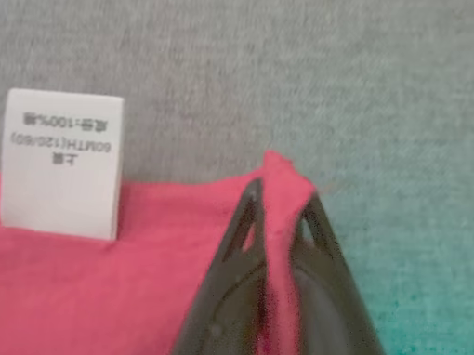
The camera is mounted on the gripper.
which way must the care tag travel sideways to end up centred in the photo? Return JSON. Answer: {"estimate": "right"}
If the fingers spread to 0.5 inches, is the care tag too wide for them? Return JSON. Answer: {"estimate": true}
